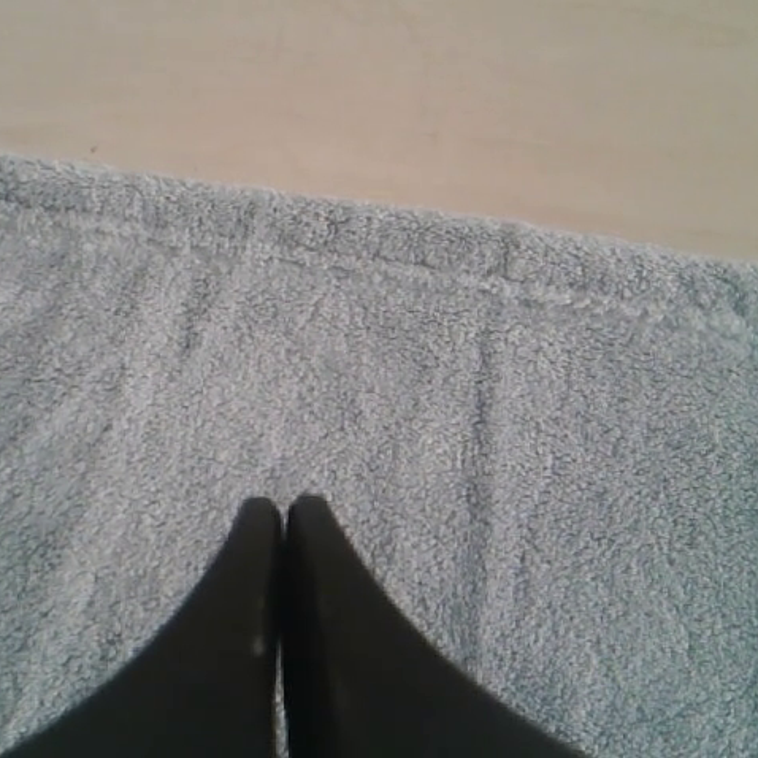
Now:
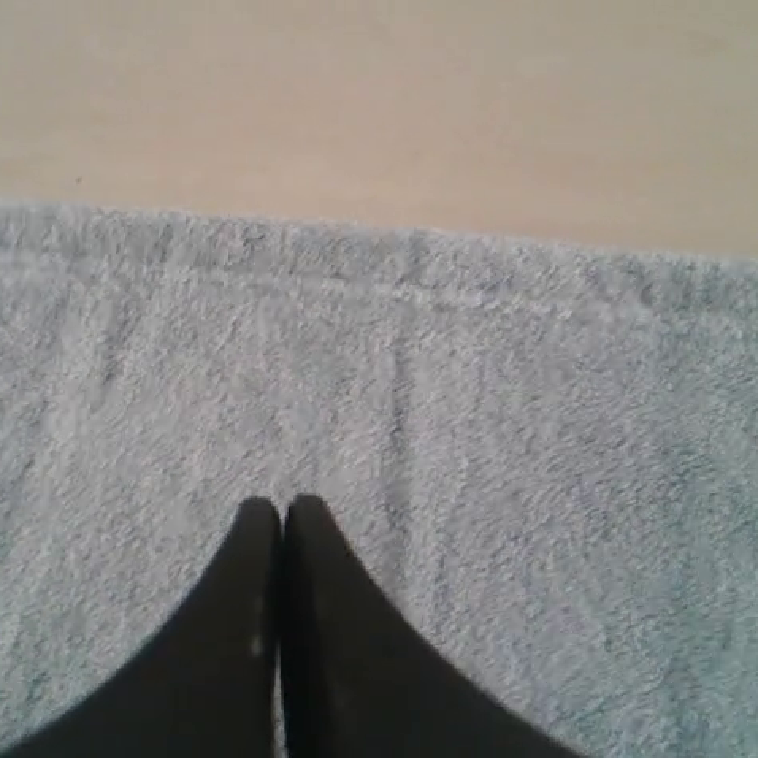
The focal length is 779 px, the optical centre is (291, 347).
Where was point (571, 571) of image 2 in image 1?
[655, 576]
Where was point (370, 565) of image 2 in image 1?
[448, 555]
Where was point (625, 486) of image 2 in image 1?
[713, 494]
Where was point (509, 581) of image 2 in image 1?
[592, 581]
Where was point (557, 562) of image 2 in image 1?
[641, 565]
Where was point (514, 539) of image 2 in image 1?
[598, 540]
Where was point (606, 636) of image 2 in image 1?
[689, 643]
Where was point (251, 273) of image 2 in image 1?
[334, 255]
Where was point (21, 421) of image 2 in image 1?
[99, 384]
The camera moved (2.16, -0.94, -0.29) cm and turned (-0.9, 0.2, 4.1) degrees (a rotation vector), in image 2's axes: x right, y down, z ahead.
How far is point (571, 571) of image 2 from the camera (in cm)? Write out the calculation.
Same point in image 1: (655, 576)
Lens distortion: small
With the camera's turn undone = (655, 576) rotated by (0.9, -0.2, -4.1) degrees = (665, 536)
Shift in x = 665 - 571 = 94 px
Pixels from centre = 665 - 291 = 374 px
Depth = (focal length * move right - pixels from centre * move ahead) / shift = (779 * 2.16 - 374 * (-0.29)) / 94 = (1682.64 - (-108.46)) / 94 = 1791.1 / 94 = 19.1 cm
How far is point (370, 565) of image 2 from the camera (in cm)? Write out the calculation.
Same point in image 1: (448, 555)
Lens distortion: small
With the camera's turn undone = (448, 555) rotated by (0.9, -0.2, -4.1) degrees = (459, 530)
Shift in x = 459 - 370 = 89 px
Pixels from centre = 459 - 291 = 168 px
Depth = (focal length * move right - pixels from centre * move ahead) / shift = (779 * 2.16 - 168 * (-0.29)) / 89 = (1682.64 - (-48.72)) / 89 = 1731.36 / 89 = 19.5 cm
